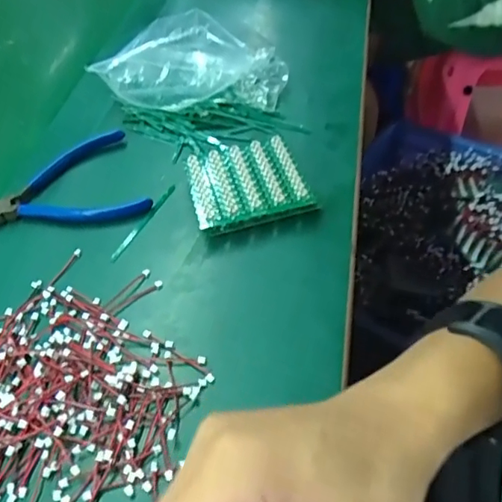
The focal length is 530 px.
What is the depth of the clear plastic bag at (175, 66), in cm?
50.7
